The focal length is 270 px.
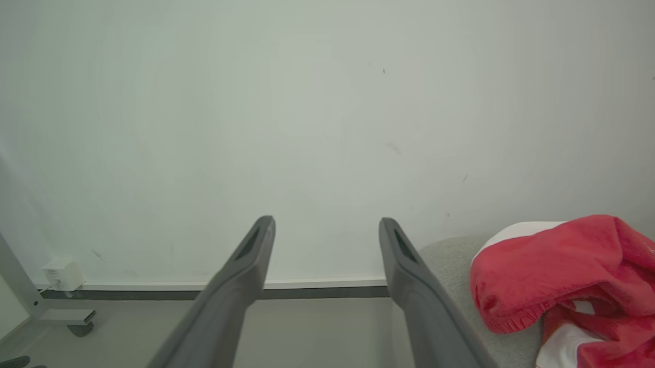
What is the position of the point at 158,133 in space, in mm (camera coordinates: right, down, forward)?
(-402, -120, 640)

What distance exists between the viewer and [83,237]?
2.521 ft

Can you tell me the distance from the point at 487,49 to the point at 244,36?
0.48 meters

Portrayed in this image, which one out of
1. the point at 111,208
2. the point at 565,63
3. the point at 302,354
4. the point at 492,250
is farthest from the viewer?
the point at 111,208

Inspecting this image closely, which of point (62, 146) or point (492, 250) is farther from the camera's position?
point (62, 146)

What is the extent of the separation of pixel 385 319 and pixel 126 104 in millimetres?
827

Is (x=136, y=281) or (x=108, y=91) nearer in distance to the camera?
(x=108, y=91)

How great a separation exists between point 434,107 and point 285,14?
34.7cm

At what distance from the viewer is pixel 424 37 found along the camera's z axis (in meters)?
0.53

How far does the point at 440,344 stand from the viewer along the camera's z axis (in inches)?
2.26

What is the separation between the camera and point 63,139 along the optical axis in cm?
66.8

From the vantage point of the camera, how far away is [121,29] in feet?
1.87

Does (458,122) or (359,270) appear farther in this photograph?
(359,270)

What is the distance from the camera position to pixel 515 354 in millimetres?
218

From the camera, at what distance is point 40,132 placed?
2.191ft

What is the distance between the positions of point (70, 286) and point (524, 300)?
1.16 metres

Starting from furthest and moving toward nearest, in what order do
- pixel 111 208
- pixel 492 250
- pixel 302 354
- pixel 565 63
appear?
pixel 111 208 > pixel 302 354 > pixel 565 63 > pixel 492 250

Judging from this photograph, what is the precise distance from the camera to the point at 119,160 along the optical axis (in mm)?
673

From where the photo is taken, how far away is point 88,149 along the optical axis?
2.202 ft

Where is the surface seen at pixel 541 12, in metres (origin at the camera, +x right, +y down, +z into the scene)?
(0.394, -0.318, 0.489)

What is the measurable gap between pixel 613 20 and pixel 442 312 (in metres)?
0.74

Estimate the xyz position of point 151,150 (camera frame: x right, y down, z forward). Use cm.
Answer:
(-43.4, -8.2, 65.7)

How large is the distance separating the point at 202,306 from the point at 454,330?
6.4 cm
